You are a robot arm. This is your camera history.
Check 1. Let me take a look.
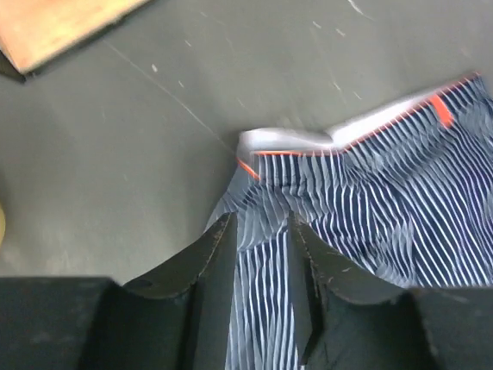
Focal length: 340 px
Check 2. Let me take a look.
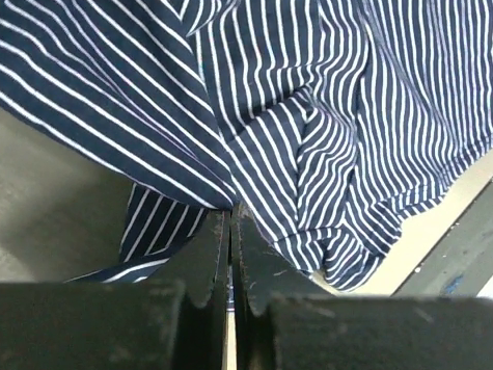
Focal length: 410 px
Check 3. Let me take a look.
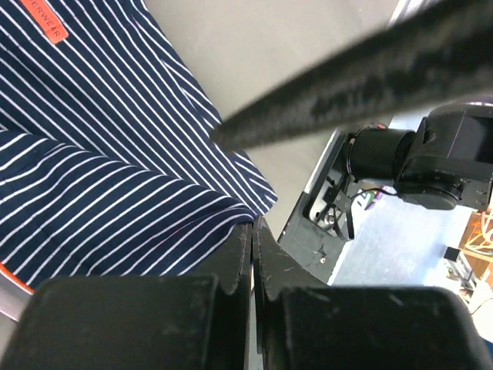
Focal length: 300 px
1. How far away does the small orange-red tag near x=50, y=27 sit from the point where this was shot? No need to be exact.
Approximately 15 centimeters.
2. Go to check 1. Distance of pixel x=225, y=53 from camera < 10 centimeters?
No
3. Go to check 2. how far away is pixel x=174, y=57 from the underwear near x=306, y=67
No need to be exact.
Estimated: 8 centimeters.
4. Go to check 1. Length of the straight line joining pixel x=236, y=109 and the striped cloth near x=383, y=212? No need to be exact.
15 centimeters or so.
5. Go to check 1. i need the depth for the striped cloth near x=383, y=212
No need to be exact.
Roughly 29 centimeters.
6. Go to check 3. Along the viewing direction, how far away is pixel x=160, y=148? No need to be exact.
Somewhere near 21 centimeters.
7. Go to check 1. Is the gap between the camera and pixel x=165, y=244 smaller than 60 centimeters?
Yes
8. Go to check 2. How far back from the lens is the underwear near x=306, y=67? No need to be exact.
Approximately 19 centimeters.
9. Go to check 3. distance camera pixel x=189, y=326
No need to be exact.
Close to 3 centimeters.
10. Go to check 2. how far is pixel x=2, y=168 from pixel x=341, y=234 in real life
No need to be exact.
That's roughly 19 centimeters.
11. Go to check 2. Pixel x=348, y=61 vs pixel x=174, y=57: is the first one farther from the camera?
Yes
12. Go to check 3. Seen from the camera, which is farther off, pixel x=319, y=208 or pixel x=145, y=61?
pixel x=319, y=208
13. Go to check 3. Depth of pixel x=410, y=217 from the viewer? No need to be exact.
The camera is 51 centimeters from pixel x=410, y=217.
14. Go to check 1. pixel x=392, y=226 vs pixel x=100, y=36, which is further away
Pixel x=392, y=226, I'd say.
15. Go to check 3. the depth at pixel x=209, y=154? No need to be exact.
Around 24 centimeters.
